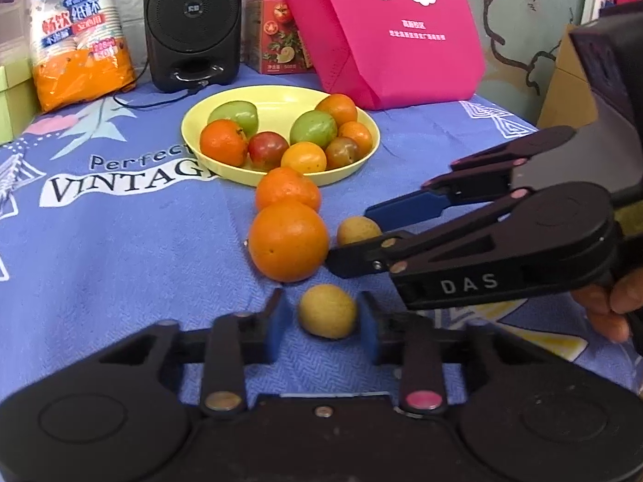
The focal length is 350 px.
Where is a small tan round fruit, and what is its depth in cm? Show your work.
Location: (326, 310)
Edge pixels: (327, 284), (327, 339)
Apparent size = 339 - 284 = 55 px
Physical size ≈ 2.5 cm
Depth = focal length * physical size / apparent size = 350 * 2.5 / 55 = 15.9 cm
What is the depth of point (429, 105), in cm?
44.5
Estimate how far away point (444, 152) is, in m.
0.337
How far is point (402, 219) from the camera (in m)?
0.203
